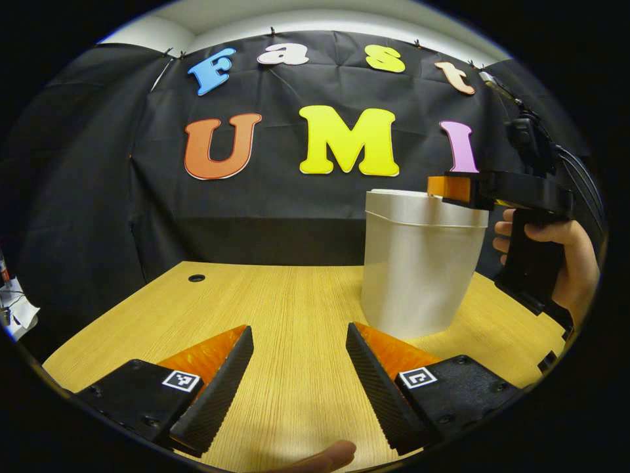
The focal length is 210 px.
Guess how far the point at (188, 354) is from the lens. 8.7 cm, roughly.
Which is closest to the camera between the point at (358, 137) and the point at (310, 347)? It looks like the point at (310, 347) is nearer.
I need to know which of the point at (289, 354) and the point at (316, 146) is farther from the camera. I think the point at (316, 146).
